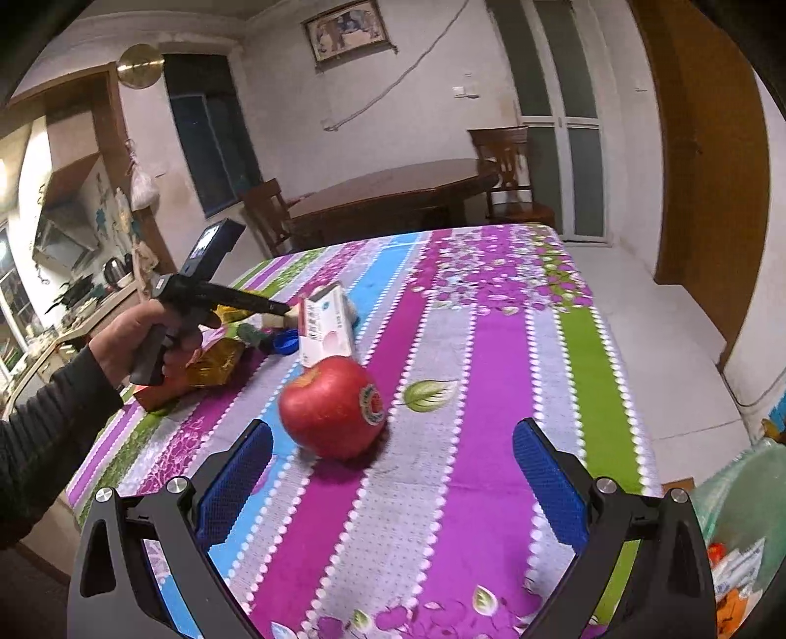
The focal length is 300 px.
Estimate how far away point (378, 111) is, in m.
1.68
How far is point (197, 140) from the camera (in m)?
1.32
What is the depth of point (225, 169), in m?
1.63
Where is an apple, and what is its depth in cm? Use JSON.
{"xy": [331, 411], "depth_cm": 18.1}
